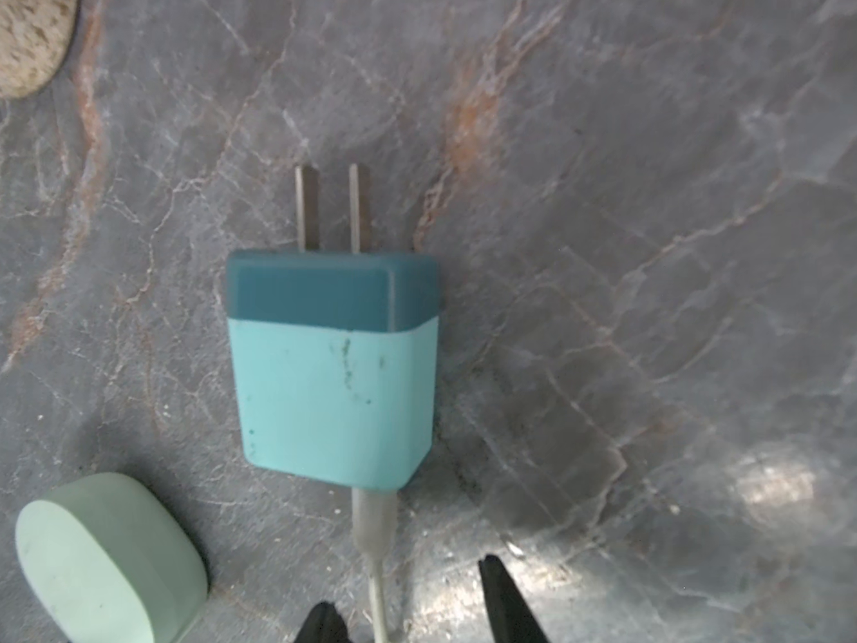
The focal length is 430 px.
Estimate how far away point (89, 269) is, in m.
0.160
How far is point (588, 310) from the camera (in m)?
0.103
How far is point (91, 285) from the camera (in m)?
0.160
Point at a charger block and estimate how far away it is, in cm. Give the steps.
Position in the image: (331, 318)
Opposite edges: (329, 482), (333, 253)
Apparent size = √((333 - 329)² + (482 - 253)²) = 229 px
Actual size ≈ 4.7 cm
Distance from the camera = focal length × actual size / apparent size = 430 × 4.7 / 229 = 8.8 cm
